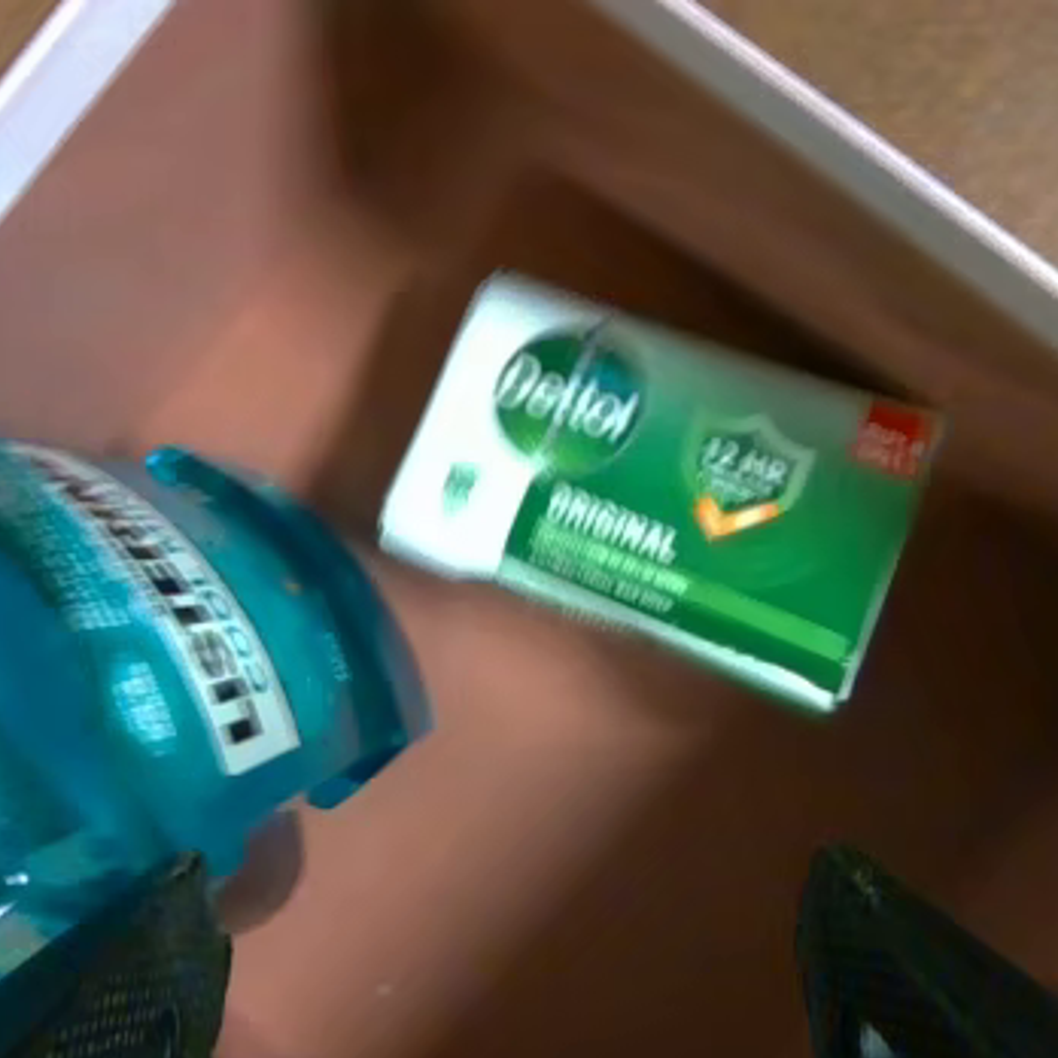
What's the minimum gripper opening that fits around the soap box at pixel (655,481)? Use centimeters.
I'd estimate 5.5 cm.
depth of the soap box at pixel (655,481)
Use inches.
Roughly 7.1 in from the viewpoint.
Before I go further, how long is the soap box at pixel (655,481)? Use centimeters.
Roughly 8.8 cm at its longest.
